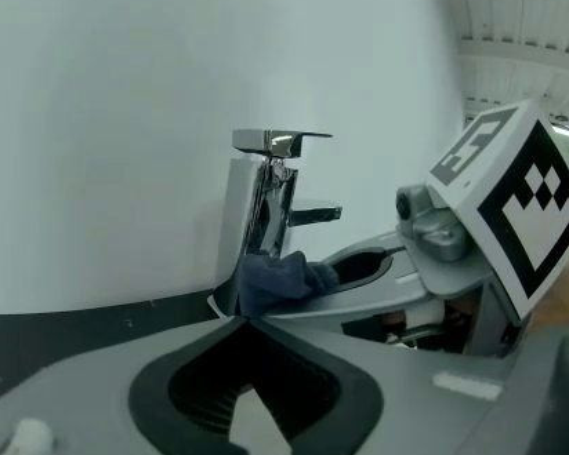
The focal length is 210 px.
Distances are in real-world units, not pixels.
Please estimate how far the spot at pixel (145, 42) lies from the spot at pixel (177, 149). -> 9.7 centimetres
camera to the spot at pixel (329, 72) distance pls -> 27.1 centimetres
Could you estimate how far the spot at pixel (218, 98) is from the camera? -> 17.2 centimetres
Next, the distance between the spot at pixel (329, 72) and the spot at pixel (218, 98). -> 19.8 centimetres
